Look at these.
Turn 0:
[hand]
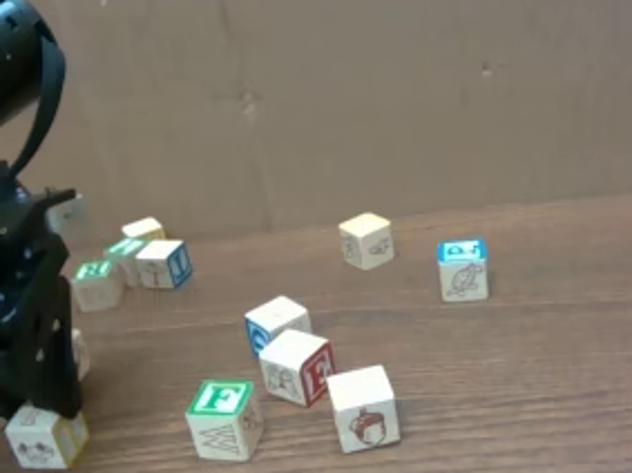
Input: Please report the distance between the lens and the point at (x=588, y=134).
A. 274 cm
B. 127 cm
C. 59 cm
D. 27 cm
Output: C
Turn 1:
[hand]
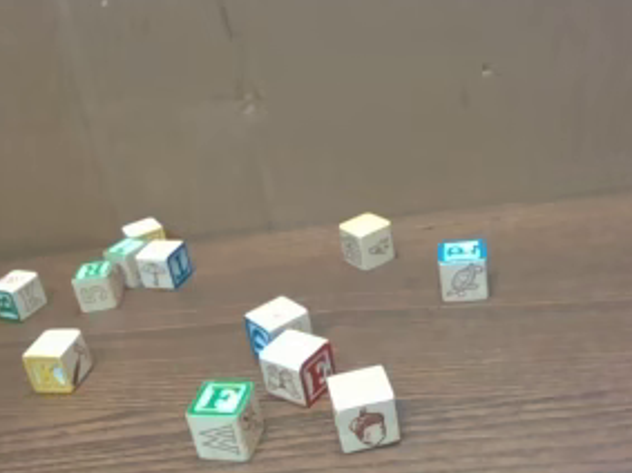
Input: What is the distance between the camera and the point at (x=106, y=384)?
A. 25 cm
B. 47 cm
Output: B
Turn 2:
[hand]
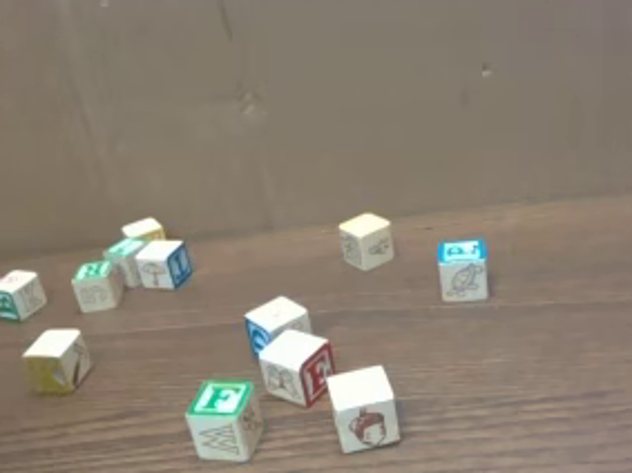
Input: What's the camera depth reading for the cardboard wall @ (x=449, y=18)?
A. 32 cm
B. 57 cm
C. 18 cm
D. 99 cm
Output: B
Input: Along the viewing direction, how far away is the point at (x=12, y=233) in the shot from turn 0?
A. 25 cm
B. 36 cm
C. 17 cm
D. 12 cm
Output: B
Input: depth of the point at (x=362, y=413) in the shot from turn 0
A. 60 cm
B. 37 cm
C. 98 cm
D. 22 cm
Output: B
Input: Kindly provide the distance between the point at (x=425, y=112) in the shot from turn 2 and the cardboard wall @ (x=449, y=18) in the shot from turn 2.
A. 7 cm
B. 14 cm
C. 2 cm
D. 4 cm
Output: A
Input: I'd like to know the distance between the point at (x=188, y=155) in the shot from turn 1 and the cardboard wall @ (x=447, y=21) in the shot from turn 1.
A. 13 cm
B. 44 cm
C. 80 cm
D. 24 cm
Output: D
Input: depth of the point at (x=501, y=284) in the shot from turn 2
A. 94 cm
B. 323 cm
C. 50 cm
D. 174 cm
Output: C
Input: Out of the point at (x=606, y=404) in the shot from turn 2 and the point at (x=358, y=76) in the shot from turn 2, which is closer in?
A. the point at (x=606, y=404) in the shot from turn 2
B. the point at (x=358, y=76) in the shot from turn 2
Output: A
